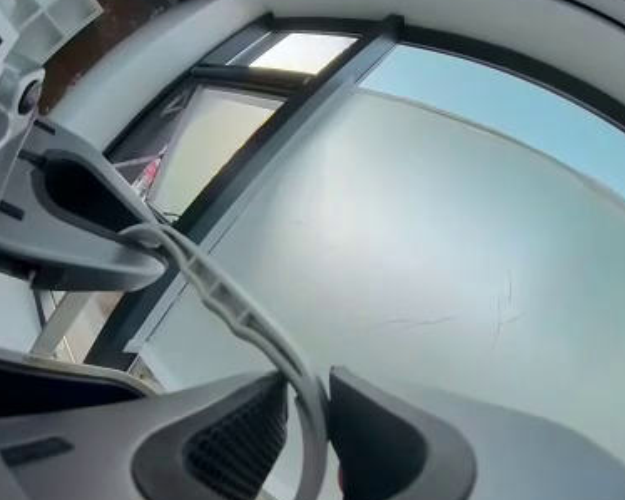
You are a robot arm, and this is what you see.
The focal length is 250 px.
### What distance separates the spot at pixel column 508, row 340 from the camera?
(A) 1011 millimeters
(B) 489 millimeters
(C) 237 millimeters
B

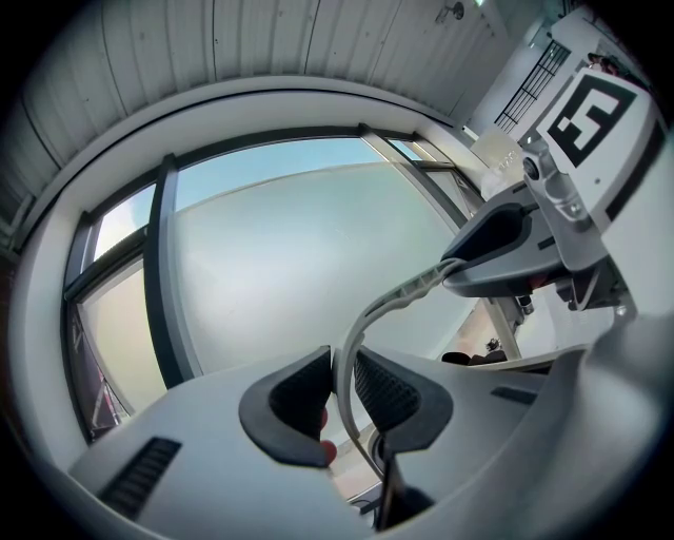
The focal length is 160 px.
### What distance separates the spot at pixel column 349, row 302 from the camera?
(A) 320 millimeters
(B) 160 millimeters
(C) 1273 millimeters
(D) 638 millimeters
D

